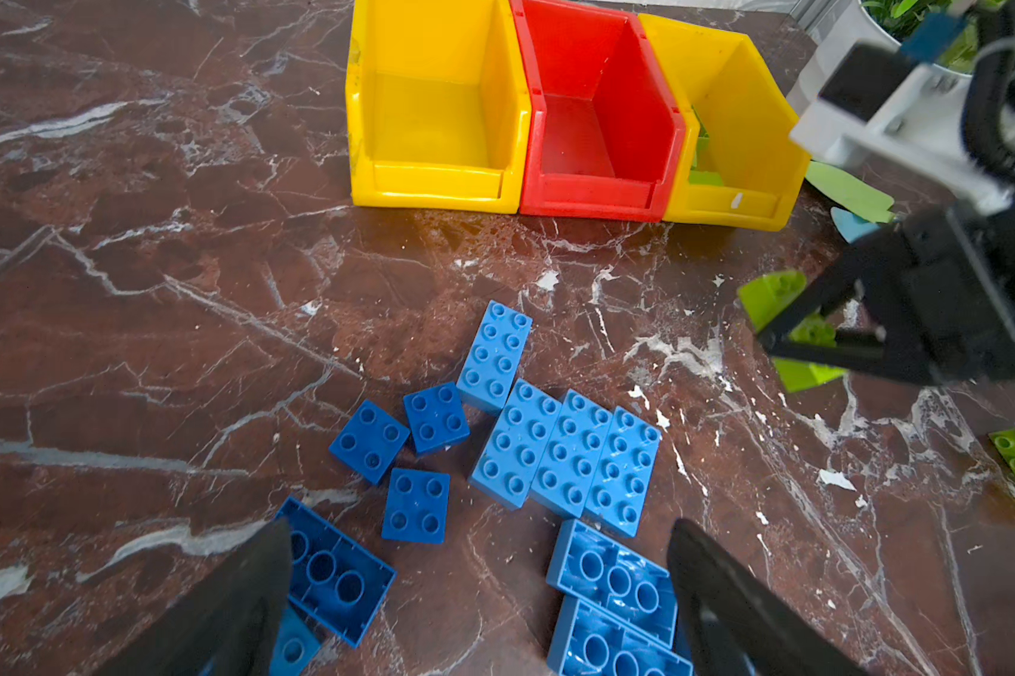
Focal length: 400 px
**Question:** Which is it for the yellow bin at (438, 108) to reach the light blue lego at (502, 476): farther from the camera, or closer to it?
**Answer:** Closer

**Question:** So the gripper opens to 5.1 cm. Is the blue brick at (502, 334) too wide for it? (Y/N)
**Answer:** N

**Question:** Is the light blue lego at (502, 476) thinner than 6 cm in width? (Y/N)
**Answer:** Y

**Question:** Could you work out how the blue brick at (502, 334) must move to reach the yellow bin at (438, 108), in terms of the camera's left/right, up/down and forward/back?
**Answer:** 5.2 cm to the left / 19.1 cm up / 10.7 cm forward

**Question:** In the picture, does the path from the light blue lego at (502, 476) to the yellow bin at (438, 108) go down or up?
**Answer:** Up

